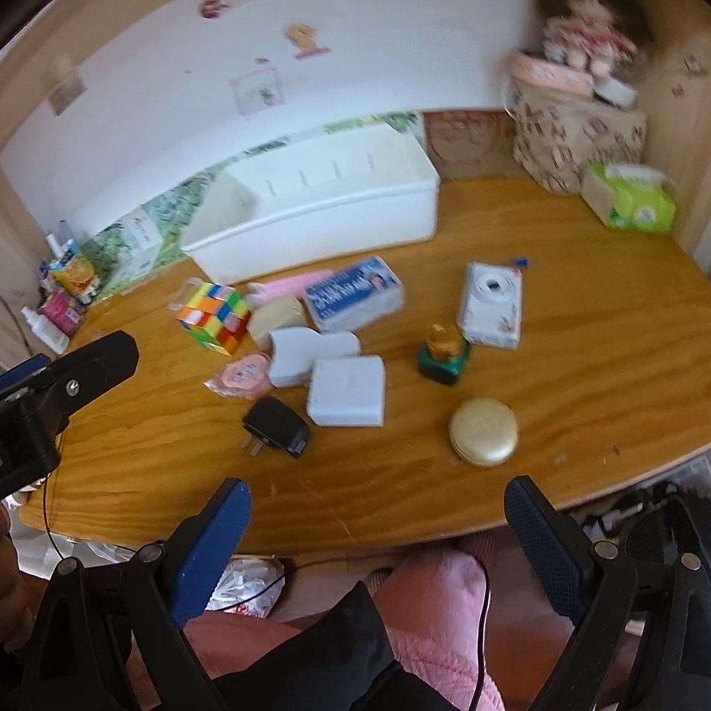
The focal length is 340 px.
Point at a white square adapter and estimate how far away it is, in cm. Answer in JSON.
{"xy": [348, 391], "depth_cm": 26.5}
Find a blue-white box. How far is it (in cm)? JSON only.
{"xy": [355, 294], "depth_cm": 30.8}
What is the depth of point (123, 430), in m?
0.325
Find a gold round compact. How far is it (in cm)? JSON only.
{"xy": [483, 432], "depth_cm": 24.0}
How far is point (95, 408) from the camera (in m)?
0.353
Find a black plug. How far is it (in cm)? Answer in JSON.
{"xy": [277, 428], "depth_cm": 26.6}
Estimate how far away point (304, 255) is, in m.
0.376
